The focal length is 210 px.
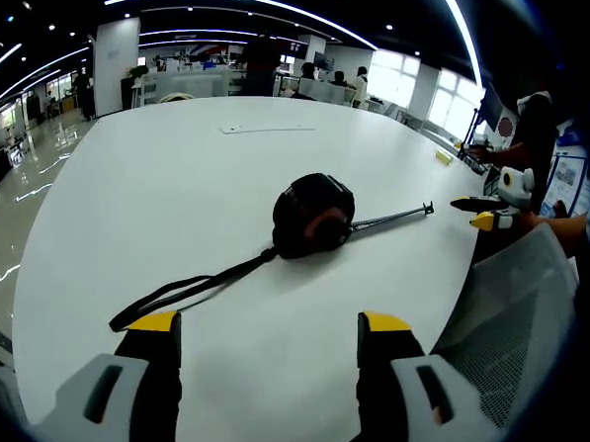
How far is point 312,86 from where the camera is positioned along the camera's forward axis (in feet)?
5.175

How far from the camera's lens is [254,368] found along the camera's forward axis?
13.1 cm

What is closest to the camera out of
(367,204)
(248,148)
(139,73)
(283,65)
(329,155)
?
(367,204)

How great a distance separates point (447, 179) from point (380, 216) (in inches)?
22.77

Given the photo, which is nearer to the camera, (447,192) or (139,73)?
(447,192)

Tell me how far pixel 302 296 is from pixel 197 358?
113 millimetres

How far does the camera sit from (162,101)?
78.1cm

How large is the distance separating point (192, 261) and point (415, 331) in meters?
0.251

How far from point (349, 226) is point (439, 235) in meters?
0.238

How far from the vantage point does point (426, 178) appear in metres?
0.559

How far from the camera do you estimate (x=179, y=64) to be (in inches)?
139.77

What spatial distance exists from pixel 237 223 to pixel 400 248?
0.751 ft

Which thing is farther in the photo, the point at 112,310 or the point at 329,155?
the point at 329,155

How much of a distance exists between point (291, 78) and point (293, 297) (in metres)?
4.039

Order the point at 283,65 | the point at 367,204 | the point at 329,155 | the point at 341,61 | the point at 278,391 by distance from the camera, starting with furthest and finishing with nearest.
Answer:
the point at 341,61
the point at 283,65
the point at 329,155
the point at 367,204
the point at 278,391

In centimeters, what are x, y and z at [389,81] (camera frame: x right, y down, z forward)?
(283.7, -400.2, 459.1)

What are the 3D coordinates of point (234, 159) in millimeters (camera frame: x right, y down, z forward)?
(-112, -116, 370)

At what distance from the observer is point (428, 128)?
4225mm

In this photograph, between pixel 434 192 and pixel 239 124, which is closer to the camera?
pixel 434 192

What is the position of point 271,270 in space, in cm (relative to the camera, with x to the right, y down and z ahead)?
(-2.4, 5.0, 20.7)

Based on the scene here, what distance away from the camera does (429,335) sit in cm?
17.3

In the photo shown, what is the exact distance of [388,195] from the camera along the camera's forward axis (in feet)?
1.288

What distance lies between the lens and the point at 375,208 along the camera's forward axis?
1.117 ft
